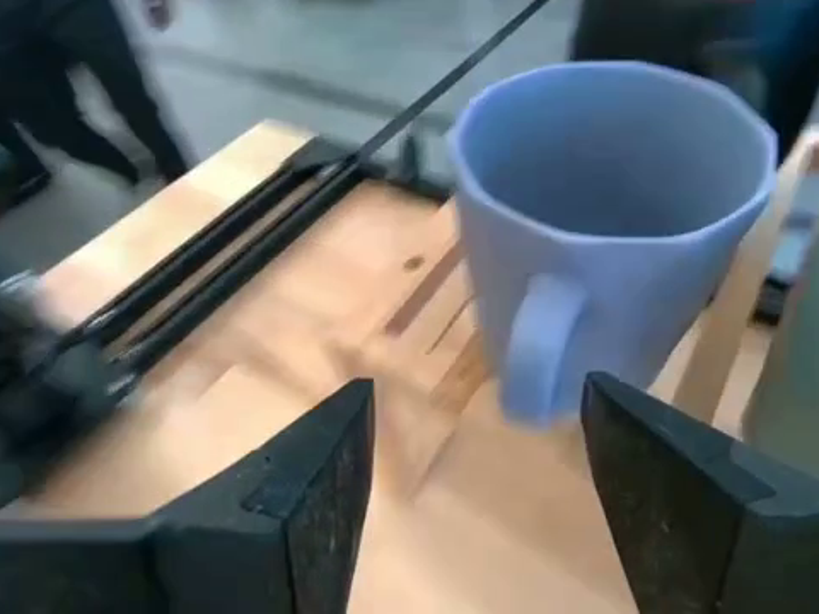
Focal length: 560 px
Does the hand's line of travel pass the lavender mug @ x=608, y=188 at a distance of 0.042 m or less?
No
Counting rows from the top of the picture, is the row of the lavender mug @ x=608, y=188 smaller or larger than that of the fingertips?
Smaller
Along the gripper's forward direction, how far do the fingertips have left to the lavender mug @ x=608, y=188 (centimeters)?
11.4
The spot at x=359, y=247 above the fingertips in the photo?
Yes
